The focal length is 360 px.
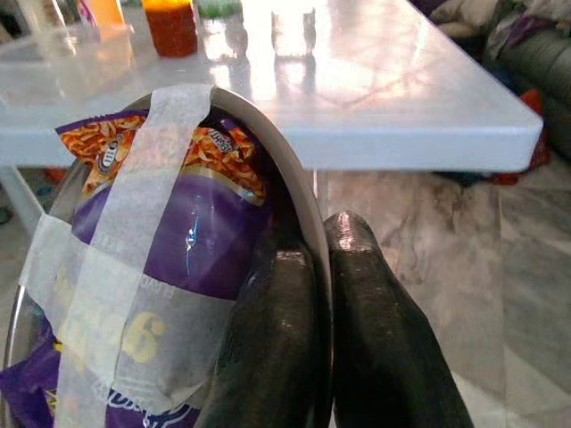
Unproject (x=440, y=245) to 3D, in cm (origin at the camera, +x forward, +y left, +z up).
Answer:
(116.3, -50.0, -10.6)

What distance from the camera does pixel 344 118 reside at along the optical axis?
0.312 m

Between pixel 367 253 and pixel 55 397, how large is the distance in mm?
116

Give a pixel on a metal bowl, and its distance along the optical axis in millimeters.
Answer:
(307, 232), 83 millimeters

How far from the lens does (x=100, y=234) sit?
0.104 m

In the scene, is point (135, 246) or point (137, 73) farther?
point (137, 73)

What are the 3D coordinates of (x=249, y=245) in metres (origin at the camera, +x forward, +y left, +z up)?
(0.100, 0.010, -0.009)

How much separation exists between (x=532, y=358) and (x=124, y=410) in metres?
1.042

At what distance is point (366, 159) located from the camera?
306 millimetres

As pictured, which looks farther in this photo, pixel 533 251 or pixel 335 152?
pixel 533 251

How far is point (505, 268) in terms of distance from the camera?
1067 millimetres

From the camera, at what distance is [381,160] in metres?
0.305

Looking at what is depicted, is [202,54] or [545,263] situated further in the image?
[545,263]

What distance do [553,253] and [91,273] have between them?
1336 millimetres

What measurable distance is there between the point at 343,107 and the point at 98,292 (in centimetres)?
28.2

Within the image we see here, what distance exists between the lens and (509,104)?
32.6cm

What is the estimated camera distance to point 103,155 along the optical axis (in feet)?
0.412

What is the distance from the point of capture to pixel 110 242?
102 mm
